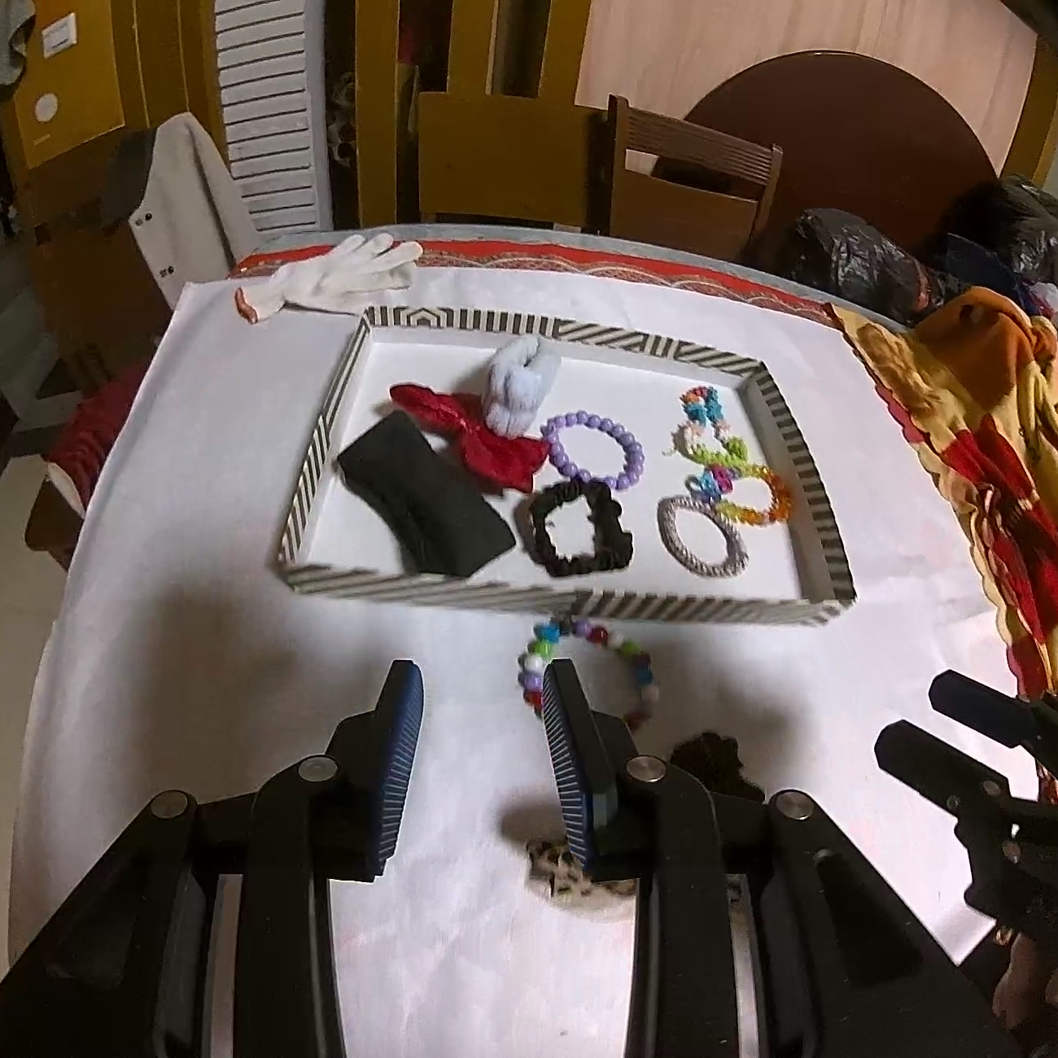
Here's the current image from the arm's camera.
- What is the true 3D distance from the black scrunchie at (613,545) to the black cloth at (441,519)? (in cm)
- About 9.8 centimetres.
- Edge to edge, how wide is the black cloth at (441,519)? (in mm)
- About 49 millimetres.
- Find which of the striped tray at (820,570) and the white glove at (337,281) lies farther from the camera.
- The white glove.
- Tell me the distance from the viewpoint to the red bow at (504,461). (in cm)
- About 28.0 centimetres.
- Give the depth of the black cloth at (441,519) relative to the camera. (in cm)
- About 25.2 centimetres.
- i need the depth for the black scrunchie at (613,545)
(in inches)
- About 10.8 inches.
